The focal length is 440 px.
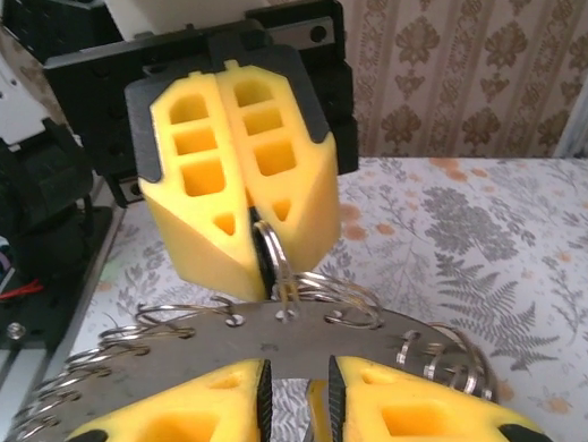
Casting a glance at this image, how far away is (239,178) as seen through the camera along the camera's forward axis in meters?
0.108

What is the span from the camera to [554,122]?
760 mm

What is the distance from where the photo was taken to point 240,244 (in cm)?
10.0

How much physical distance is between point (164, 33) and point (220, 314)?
9.4cm

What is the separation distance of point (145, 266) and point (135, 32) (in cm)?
35.6

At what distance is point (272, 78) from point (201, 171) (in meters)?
0.035

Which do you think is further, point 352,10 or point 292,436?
point 352,10

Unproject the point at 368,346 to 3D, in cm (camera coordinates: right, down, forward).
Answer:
(2.0, 3.3, 11.7)

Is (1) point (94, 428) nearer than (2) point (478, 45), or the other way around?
(1) point (94, 428)

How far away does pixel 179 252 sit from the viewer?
113 millimetres

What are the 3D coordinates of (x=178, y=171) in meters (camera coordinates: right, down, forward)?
(-0.029, -0.012, 0.109)

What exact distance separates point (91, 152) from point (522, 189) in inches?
24.24

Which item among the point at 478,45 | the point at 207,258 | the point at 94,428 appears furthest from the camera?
the point at 478,45

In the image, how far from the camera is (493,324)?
0.423 m

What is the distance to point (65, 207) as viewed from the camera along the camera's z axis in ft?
1.312

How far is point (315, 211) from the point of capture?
0.354ft

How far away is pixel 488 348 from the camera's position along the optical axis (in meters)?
0.399

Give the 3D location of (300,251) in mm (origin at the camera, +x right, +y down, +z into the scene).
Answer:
(2, 7, 106)

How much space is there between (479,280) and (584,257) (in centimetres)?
14.5

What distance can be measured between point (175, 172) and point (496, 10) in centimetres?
69.3

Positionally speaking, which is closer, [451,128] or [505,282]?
[505,282]

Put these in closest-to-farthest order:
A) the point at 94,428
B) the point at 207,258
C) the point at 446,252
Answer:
the point at 94,428
the point at 207,258
the point at 446,252

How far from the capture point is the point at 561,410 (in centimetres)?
35.4
